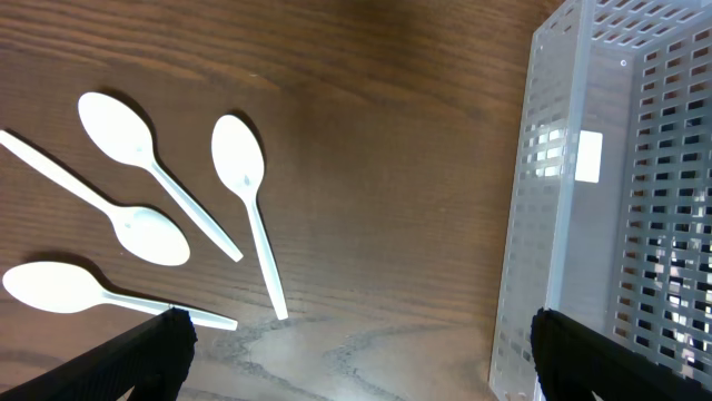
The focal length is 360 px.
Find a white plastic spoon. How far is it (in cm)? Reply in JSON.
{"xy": [117, 129], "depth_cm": 28.0}
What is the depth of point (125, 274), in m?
0.284
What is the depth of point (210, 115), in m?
0.292
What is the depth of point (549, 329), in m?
0.086
